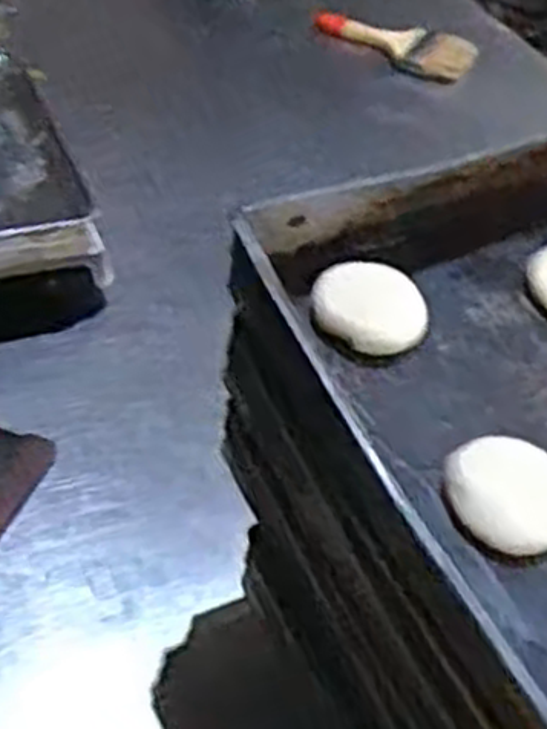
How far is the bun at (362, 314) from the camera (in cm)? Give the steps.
Endpoints: (310, 308), (428, 308)
Physical span ≈ 7.6 cm
Apparent span = 428 − 310 = 118 px
Focal length ≈ 1140 px
Depth = focal length × physical span ÷ apparent span = 1140 × 7.6 ÷ 118 = 73.4 cm
